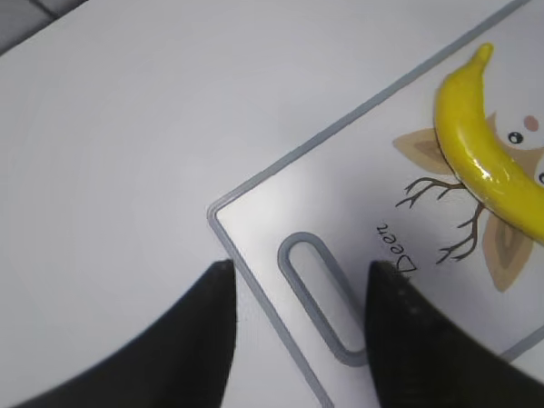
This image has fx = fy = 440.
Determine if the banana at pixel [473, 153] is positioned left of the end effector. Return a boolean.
False
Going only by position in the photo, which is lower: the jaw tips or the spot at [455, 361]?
The spot at [455, 361].
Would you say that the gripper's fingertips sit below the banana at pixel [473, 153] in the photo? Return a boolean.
True.
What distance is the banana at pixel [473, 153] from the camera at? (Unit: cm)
About 32.0 cm.
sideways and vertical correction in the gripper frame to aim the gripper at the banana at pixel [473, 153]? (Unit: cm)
Right: 12.5 cm, then down: 2.4 cm.
